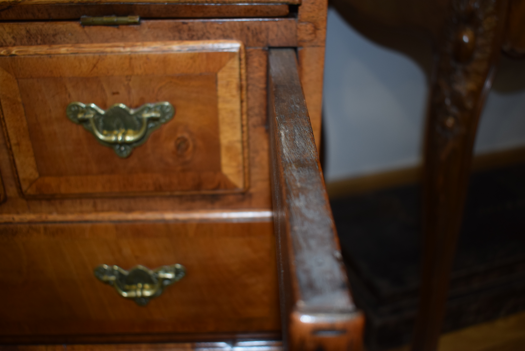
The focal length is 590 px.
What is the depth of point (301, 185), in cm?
38.5
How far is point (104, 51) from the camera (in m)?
0.523
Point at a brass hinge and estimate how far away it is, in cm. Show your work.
Location: (109, 20)
Edge pixels: (80, 21), (139, 20)
Apparent span = √((139 − 80)² + (21 − 20)²) = 59 px
Physical span ≈ 5.1 cm
Depth = focal length × physical span / apparent span = 590 × 5.1 / 59 = 51.0 cm
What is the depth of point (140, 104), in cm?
54.6
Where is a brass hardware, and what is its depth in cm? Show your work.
Location: (121, 123)
Edge pixels: (67, 117), (168, 120)
Apparent span = √((168 − 67)² + (120 − 117)²) = 101 px
Physical span ≈ 9.3 cm
Depth = focal length × physical span / apparent span = 590 × 9.3 / 101 = 54.3 cm
